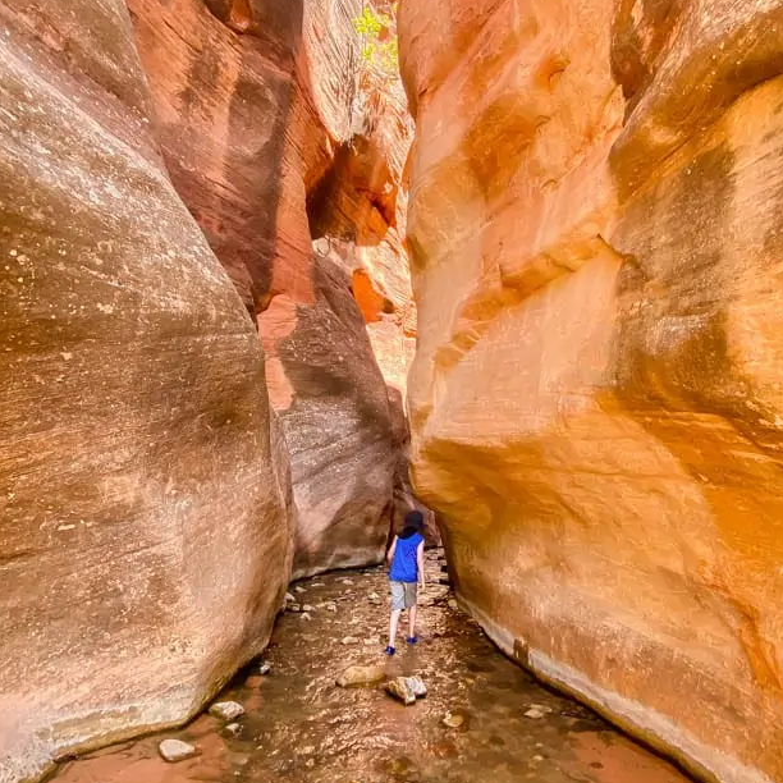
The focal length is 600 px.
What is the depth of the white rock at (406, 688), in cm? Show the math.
Edges: (384, 688), (427, 688)
Real size ≈ 31.4 cm
Apparent size = 427 − 384 = 43 px
Depth = focal length × real size / apparent size = 600 × 31.4 / 43 = 438.1 cm
